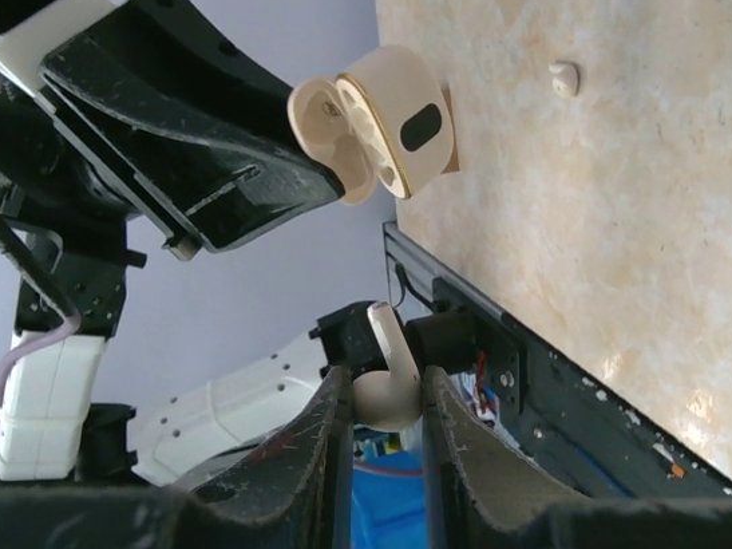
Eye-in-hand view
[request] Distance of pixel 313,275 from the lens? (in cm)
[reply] approx. 83.7 cm
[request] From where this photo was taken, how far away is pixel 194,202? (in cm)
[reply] approx. 25.4 cm
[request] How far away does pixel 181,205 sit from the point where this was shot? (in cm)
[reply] approx. 25.5 cm
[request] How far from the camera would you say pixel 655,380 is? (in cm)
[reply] approx. 32.6 cm
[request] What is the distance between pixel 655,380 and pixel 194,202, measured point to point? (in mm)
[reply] approx. 269 mm
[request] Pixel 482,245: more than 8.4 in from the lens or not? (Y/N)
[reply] Y
